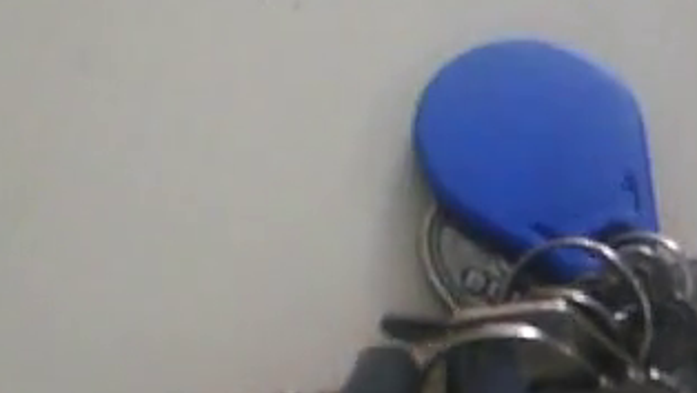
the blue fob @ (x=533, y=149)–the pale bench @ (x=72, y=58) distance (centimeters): 6.8
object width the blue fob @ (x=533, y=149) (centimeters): 3.1
